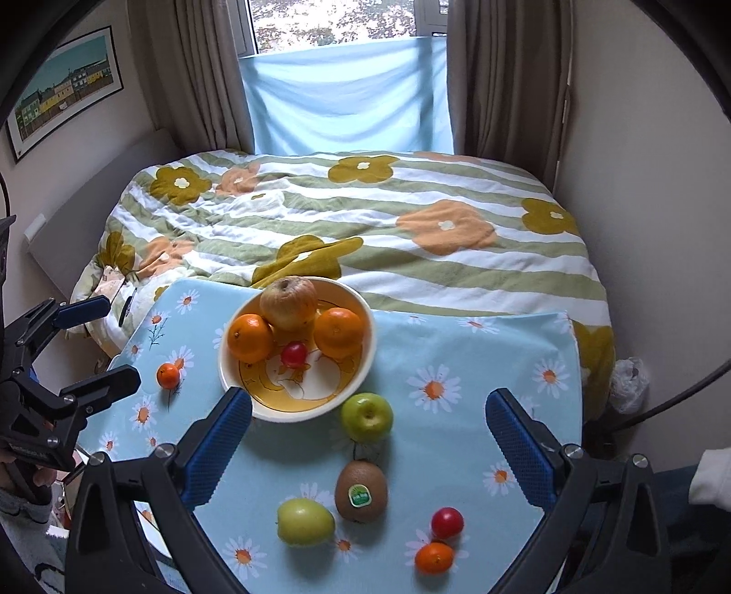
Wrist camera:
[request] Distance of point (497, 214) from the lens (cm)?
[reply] Estimated at 78.3 cm.
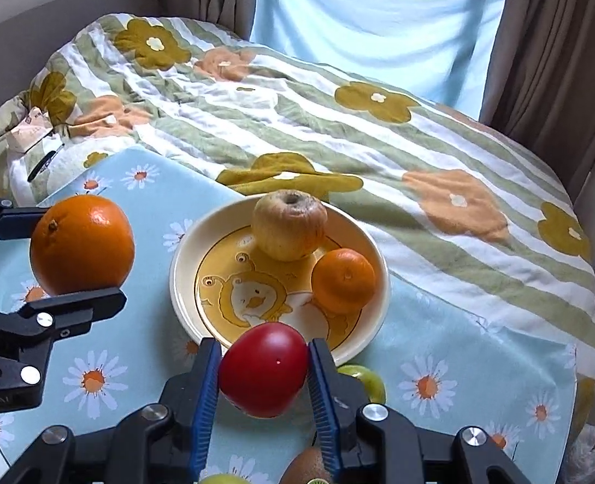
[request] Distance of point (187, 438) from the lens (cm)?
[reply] Estimated at 6.3 cm.
